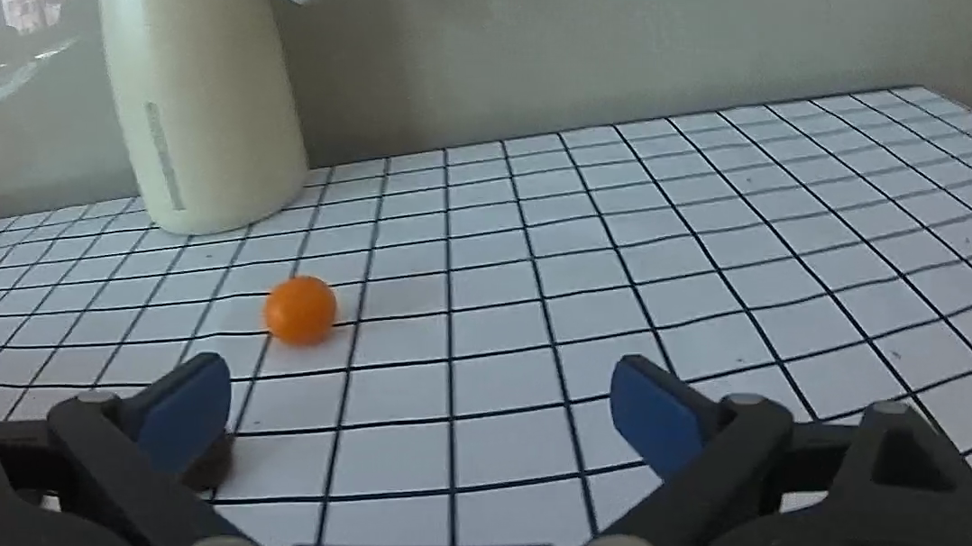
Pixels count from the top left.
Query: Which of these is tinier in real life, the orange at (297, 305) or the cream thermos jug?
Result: The orange.
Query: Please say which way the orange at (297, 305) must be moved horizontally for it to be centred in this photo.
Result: Right.
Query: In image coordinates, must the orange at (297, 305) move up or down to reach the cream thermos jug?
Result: Up.
